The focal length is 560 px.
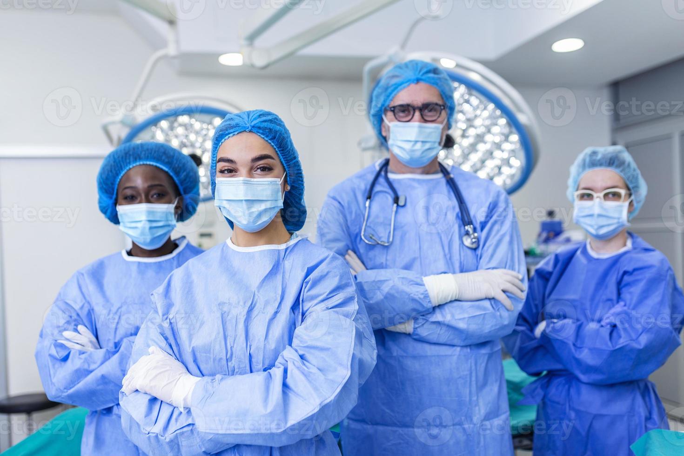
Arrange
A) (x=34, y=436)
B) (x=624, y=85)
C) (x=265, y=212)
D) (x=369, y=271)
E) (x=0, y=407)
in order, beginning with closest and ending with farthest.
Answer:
(x=265, y=212)
(x=369, y=271)
(x=34, y=436)
(x=0, y=407)
(x=624, y=85)

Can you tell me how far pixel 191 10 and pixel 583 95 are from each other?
2813 millimetres

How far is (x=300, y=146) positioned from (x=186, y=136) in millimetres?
1319

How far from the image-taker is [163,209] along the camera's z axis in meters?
1.57

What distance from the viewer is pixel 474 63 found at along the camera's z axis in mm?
1777

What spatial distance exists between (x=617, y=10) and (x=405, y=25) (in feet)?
3.80

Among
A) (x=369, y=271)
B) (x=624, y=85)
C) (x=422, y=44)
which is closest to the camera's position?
(x=369, y=271)

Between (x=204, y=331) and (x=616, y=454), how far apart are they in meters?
1.36

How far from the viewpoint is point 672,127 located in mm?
3584

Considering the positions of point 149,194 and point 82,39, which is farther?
point 82,39

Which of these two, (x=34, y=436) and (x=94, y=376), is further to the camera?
(x=34, y=436)

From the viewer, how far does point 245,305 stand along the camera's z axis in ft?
3.60

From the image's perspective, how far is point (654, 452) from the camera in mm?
1347

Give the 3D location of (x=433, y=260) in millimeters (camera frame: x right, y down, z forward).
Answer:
(253, 90, 1529)

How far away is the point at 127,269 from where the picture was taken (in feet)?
5.13

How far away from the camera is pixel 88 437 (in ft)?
4.72

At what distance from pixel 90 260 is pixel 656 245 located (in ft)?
12.1

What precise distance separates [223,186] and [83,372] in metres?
0.63

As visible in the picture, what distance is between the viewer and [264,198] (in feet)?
3.74

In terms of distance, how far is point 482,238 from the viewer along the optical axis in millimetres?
1549

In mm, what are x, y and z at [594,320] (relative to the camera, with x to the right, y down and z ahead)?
(814, 298, 1793)

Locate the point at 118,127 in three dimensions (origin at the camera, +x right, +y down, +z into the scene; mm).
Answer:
(-1067, -482, 2660)

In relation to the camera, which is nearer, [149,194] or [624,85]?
[149,194]
